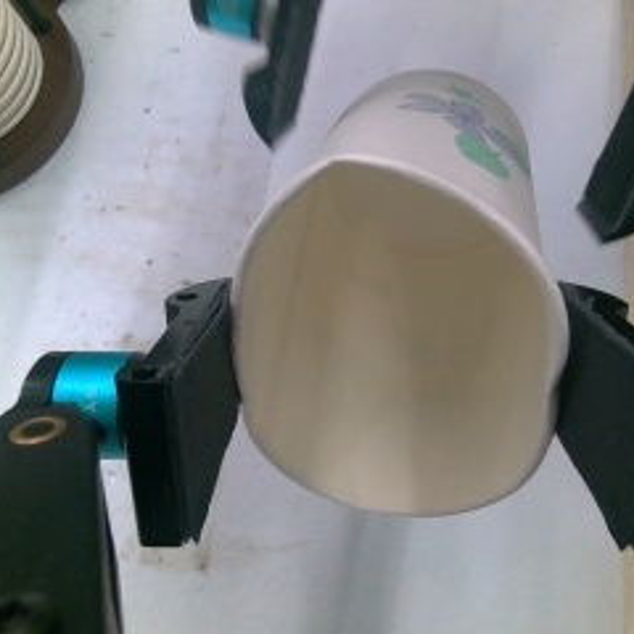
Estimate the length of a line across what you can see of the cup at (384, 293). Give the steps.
Real span ≈ 4.9 cm
Edge pixels: (236, 293), (558, 293)
Apparent span = 558 - 236 = 322 px
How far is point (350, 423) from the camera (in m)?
0.10
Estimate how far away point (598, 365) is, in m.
0.08
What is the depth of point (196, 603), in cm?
19.1
